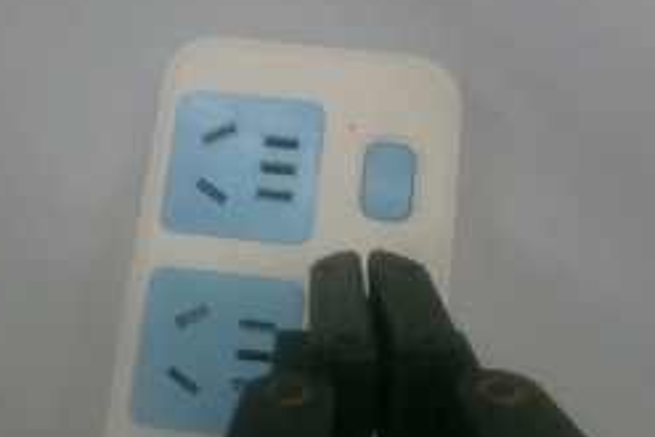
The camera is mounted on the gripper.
the blue switch at 388,162 overall length (cm):
2
width (the blue switch at 388,162) (cm):
1
